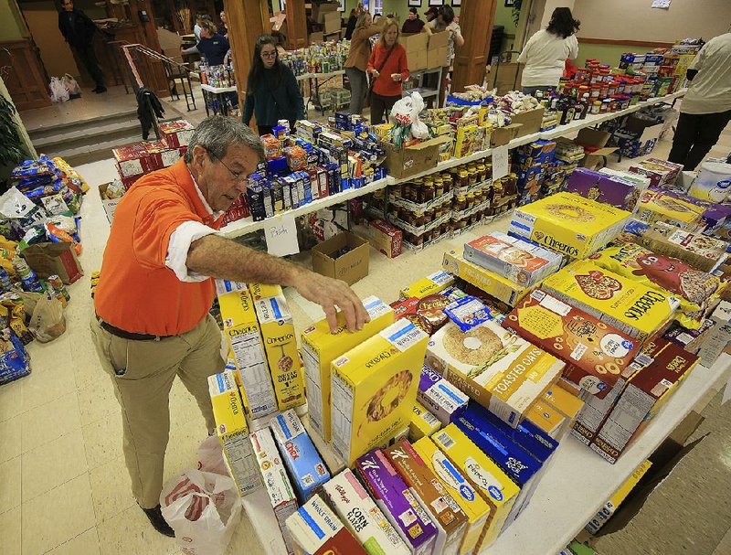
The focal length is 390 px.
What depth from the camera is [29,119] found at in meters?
7.22

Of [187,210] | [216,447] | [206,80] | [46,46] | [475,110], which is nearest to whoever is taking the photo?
[187,210]

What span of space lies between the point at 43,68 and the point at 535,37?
34.2 ft

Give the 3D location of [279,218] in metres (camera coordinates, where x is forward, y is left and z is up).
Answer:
(2.93, 0.65, 0.44)

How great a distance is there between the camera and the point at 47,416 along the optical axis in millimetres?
2621

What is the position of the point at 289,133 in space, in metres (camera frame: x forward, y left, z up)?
(3.51, 0.69, 1.31)

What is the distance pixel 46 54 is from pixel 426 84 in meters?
9.19

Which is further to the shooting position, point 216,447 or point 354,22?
point 354,22

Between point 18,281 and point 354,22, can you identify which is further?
point 354,22

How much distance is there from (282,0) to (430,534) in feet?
49.9

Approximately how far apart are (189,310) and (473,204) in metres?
3.52

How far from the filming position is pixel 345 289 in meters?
1.02

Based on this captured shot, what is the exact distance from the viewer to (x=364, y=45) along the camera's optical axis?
622 centimetres

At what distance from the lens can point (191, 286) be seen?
1564 millimetres

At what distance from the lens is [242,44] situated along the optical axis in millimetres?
4922

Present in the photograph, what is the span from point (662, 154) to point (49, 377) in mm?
9126

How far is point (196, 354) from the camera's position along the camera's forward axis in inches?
72.8

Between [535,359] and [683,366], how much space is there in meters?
0.57

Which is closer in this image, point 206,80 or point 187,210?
point 187,210

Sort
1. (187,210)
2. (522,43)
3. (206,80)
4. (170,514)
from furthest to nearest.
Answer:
1. (522,43)
2. (206,80)
3. (170,514)
4. (187,210)

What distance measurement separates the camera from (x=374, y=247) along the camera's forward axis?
420 cm

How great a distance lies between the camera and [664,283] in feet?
5.62

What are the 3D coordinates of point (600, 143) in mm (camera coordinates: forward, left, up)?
(5582, -3397, 1939)
